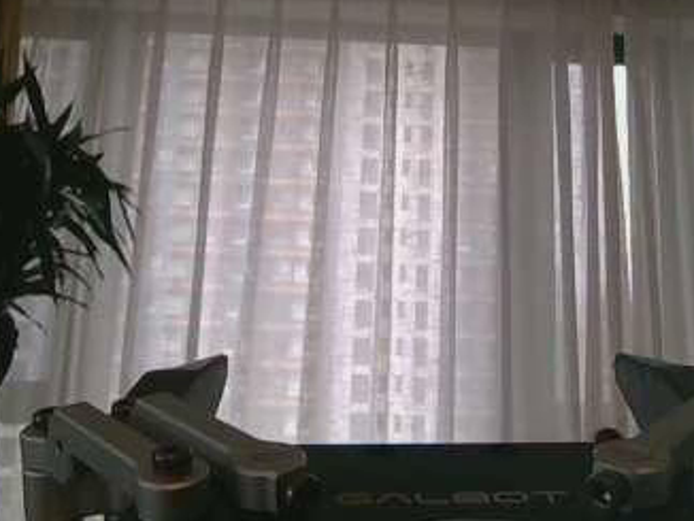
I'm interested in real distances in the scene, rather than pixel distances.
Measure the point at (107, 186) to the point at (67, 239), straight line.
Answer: Straight line: 0.53 metres.
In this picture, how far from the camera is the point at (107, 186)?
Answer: 2.09 metres or so.
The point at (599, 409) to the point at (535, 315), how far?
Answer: approx 0.33 metres
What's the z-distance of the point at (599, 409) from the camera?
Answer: It's about 2.55 metres away.
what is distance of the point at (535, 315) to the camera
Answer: Somewhere near 2.58 metres.
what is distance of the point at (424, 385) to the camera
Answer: The camera is 2.55 metres from the point at (424, 385).
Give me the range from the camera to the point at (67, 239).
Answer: The point at (67, 239) sits about 2.55 metres away.
